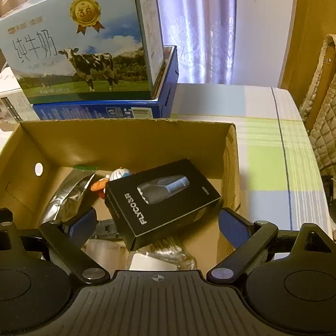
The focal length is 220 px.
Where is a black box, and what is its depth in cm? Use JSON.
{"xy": [161, 204], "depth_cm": 24.6}
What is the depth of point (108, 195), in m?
0.25
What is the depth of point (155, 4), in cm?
28.5
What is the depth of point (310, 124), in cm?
47.2
